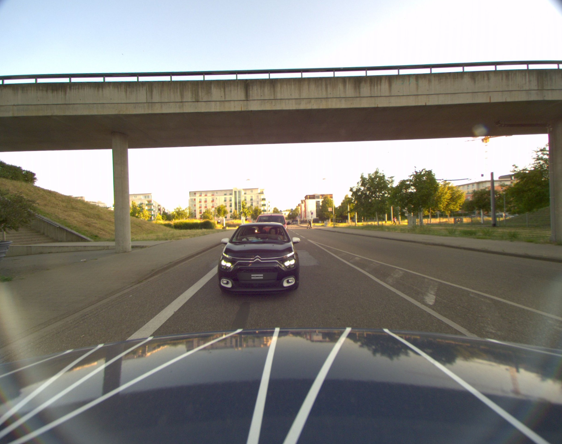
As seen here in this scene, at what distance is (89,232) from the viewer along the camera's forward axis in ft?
51.7

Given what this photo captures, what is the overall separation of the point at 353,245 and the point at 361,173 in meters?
18.7

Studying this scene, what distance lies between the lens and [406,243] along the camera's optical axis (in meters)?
13.9

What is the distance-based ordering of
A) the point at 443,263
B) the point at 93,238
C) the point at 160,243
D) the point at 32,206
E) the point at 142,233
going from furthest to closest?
1. the point at 142,233
2. the point at 93,238
3. the point at 160,243
4. the point at 32,206
5. the point at 443,263

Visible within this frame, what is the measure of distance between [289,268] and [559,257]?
428 inches

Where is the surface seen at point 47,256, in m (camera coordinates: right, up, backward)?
(-12.17, -1.78, -10.79)

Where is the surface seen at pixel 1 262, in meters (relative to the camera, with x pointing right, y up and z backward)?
(-11.24, -1.64, -8.28)

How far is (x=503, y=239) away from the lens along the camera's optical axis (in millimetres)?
12694

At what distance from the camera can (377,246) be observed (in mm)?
12273

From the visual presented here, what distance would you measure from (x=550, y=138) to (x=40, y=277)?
69.3 feet

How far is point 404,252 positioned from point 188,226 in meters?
32.3

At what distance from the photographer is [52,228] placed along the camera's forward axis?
1416 cm

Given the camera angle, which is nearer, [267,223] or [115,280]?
[115,280]

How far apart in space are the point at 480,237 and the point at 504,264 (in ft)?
31.0

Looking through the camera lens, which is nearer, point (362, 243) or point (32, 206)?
point (32, 206)

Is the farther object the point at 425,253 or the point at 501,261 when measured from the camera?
the point at 425,253

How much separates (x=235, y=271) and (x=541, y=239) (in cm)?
1896

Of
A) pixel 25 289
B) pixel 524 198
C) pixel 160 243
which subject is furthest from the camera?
pixel 524 198

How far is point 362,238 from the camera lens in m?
18.0

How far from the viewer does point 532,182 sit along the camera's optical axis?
72.7 feet

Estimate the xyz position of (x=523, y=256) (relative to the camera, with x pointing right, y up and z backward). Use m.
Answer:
(9.22, -1.33, -8.16)

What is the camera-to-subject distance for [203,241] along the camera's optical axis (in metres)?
15.1

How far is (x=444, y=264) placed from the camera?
292 inches
